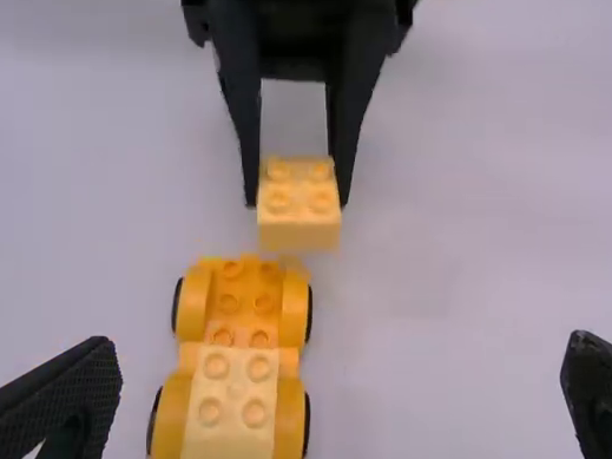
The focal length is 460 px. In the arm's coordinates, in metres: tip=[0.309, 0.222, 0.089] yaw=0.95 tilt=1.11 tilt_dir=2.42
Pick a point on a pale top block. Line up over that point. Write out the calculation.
Pale top block: at (232, 402)
Where the gripper would land: (289, 438)
Offset right in the picture ≈ -0.022 m
Offset up in the picture ≈ 0.010 m
Picture right, in the arm's axes = (cos(yaw), sin(yaw)) = (cos(0.95), sin(0.95)) = (0.582, 0.813)
Picture up, in the arm's axes = (-sin(yaw), cos(yaw)) = (-0.813, 0.582)
Move = offset right × picture right + offset up × picture up = -0.022 × (0.582, 0.813) + 0.010 × (-0.813, 0.582) = (-0.021, -0.012) m
Target = tip + move = (0.309, 0.222) + (-0.021, -0.012) = (0.288, 0.210) m
Length of the move = √((-0.021)² + (-0.012)²) = 0.024 m
Lined up before moving (within 0.02 m)? 0.024 ≥ 0.02, so no
